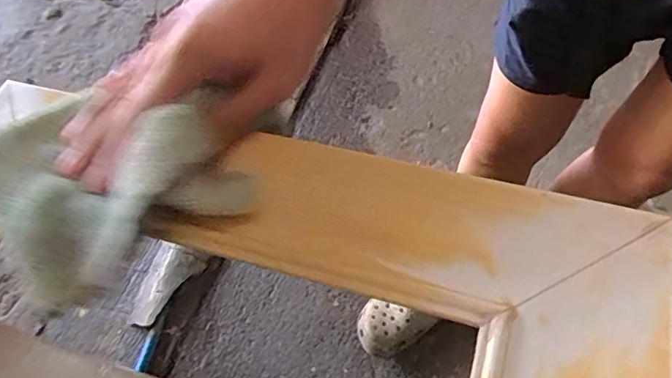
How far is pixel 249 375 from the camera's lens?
1.030 meters

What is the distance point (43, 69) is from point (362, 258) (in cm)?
150.9

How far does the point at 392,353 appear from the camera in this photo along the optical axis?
1005mm

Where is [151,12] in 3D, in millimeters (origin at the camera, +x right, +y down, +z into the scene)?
(-541, -520, 1597)

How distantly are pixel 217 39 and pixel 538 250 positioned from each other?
193 millimetres

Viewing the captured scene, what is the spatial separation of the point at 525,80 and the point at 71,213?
456mm

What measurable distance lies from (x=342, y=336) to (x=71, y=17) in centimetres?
130.5

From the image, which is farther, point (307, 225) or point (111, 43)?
point (111, 43)

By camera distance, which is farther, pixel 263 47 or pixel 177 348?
pixel 177 348

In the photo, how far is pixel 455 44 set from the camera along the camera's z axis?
1395 mm

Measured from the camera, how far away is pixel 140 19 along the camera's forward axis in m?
1.581

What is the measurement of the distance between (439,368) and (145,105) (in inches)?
33.23

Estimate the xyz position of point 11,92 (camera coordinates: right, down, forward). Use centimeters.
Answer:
(-21.0, -6.3, 36.1)

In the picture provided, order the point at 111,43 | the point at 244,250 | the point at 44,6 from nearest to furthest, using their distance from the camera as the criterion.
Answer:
the point at 244,250
the point at 111,43
the point at 44,6

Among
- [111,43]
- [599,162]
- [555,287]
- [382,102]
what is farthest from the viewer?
[111,43]

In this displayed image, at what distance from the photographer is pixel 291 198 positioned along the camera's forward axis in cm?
29.3

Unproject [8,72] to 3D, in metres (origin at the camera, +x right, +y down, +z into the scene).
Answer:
(-0.895, -0.321, 1.518)

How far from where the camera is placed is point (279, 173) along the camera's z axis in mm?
302

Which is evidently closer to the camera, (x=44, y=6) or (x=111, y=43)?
(x=111, y=43)

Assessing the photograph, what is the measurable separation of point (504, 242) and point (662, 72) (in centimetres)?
42.0

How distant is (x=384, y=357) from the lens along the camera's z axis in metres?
0.998

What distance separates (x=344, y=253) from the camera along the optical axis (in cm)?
26.8

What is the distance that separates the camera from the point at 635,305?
0.233 meters
